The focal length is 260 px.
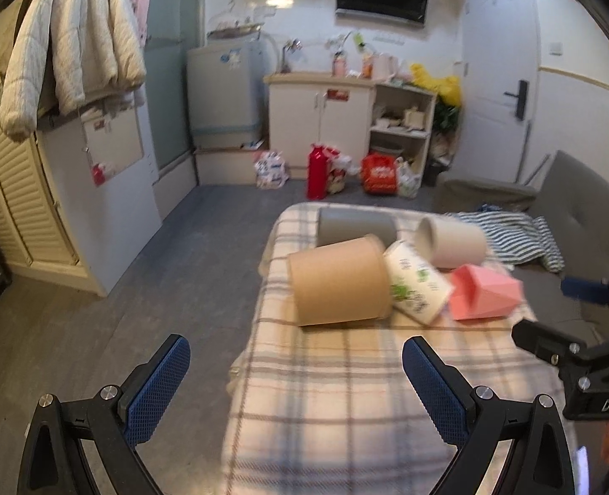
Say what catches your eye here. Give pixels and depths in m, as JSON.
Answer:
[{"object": "plaid-covered table", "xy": [347, 388], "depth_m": 0.207}, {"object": "grey cup", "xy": [355, 226], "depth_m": 0.311}, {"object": "beige cup", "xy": [452, 240], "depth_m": 0.304}, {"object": "brown paper cup", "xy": [338, 281], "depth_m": 0.225}, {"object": "pink faceted cup", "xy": [484, 293], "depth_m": 0.233}, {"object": "white printed paper cup", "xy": [416, 282], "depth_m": 0.247}]

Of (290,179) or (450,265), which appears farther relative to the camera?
(290,179)

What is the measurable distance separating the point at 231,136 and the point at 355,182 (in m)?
0.981

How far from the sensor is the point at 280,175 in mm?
1799

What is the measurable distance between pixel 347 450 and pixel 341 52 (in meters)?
2.290

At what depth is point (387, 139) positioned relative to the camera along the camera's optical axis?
6.152ft

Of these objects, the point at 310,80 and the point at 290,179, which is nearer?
the point at 310,80

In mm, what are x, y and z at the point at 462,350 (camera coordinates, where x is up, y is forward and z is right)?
(-112, 236, 179)

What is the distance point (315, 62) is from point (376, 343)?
2.182 m

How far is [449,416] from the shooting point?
6.2 cm

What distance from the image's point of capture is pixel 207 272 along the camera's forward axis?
108.5cm

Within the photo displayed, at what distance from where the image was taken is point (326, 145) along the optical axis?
1.778 meters

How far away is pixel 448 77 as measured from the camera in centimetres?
146.1

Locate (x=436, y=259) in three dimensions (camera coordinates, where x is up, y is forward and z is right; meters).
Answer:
(-0.014, 0.314, 0.177)

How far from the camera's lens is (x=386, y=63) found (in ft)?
4.856

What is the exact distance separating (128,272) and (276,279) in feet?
3.615

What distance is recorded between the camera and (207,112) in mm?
1565

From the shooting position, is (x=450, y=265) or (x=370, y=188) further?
(x=370, y=188)
